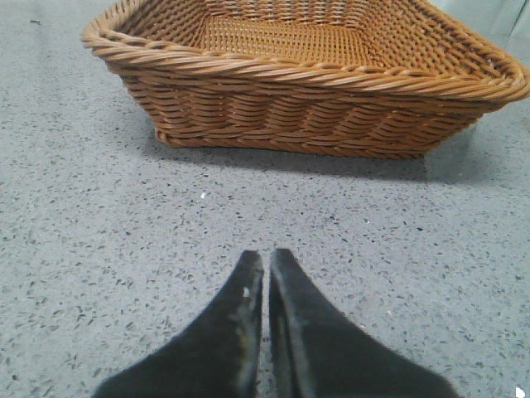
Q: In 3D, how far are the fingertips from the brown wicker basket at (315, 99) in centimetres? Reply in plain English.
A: The gap from the gripper tips to the brown wicker basket is around 12.4 cm.
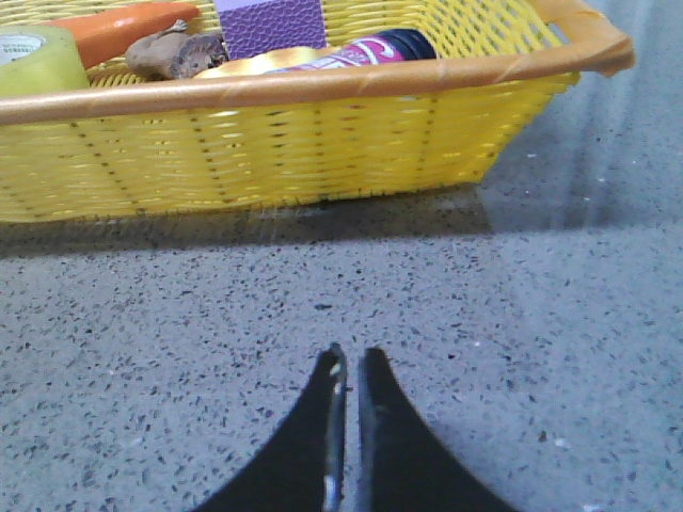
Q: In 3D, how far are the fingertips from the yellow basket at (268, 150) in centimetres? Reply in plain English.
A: The gap from the gripper tips to the yellow basket at (268, 150) is around 10.5 cm.
